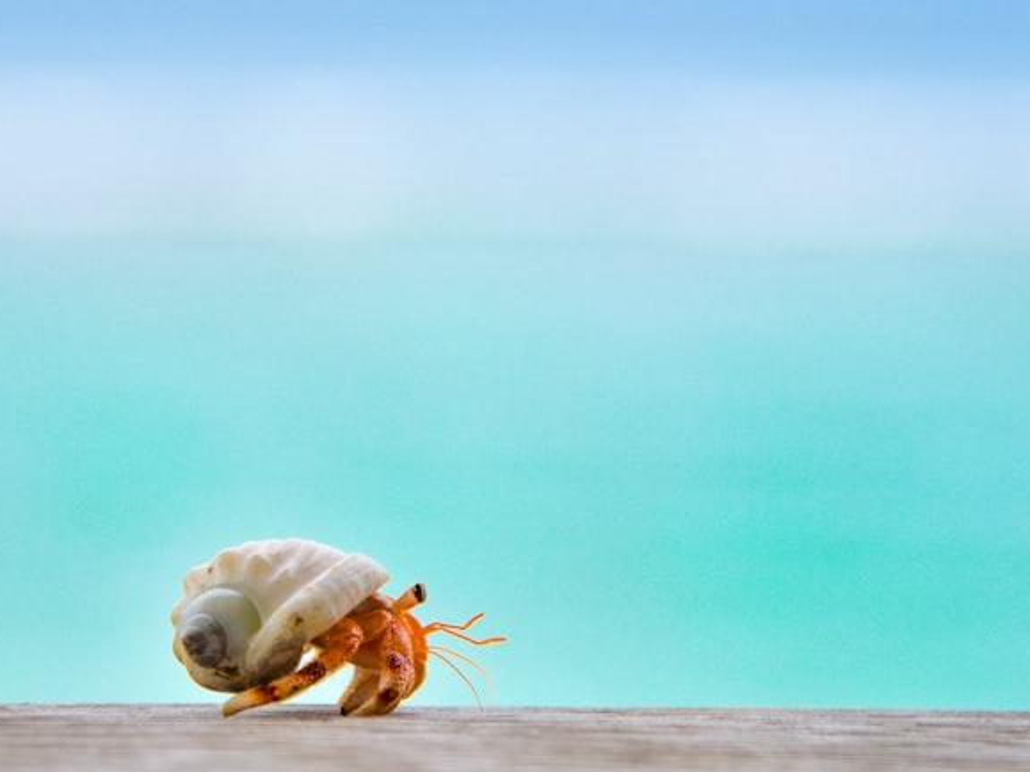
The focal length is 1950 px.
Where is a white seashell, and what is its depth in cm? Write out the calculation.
Location: (264, 609)
Edge pixels: (173, 653), (372, 559)
Size in the image = sqrt((372 - 173)**2 + (653 - 559)**2) = 220 px
Actual size ~ 2.3 cm
Distance from the camera = focal length * actual size / size in the image = 1950 * 2.3 / 220 = 20.4 cm
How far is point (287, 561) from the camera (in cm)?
20.7
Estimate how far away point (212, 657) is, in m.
0.203
